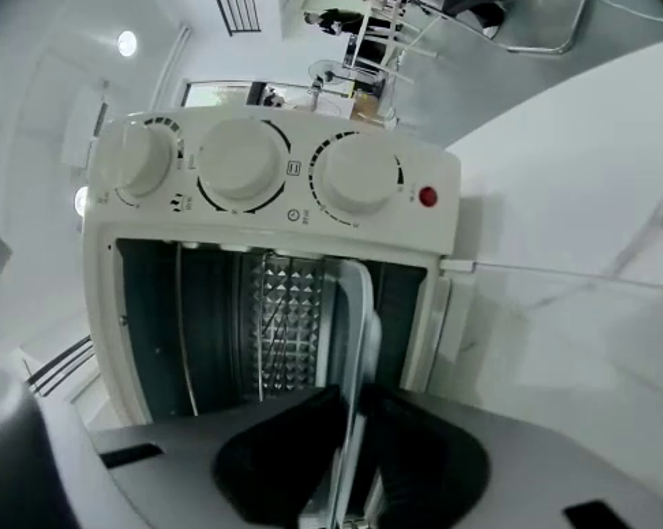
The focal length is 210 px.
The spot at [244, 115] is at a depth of 10.0 centimetres.
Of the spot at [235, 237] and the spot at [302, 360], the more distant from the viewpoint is the spot at [302, 360].
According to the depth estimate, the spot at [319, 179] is 10.8 centimetres from the camera.
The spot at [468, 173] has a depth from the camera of 14.0 centimetres.
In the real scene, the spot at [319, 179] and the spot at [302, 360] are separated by 35.8 centimetres, point to point.
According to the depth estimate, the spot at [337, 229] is 11.2 centimetres from the camera.
